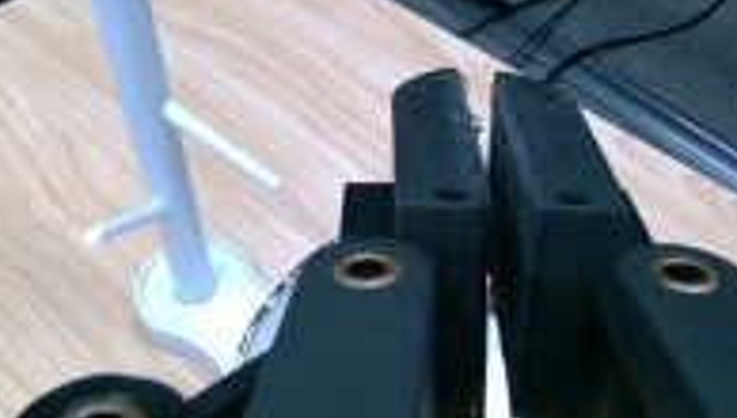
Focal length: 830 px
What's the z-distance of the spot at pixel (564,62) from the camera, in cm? Approximately 153.4 cm.
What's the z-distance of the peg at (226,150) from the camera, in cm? Approximately 32.8 cm.
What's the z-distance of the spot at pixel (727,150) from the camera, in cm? Approximately 137.1 cm.
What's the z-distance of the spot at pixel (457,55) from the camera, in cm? Approximately 54.5 cm.
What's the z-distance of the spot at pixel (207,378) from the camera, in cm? Approximately 40.4 cm.
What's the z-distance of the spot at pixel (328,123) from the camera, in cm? Approximately 50.9 cm.
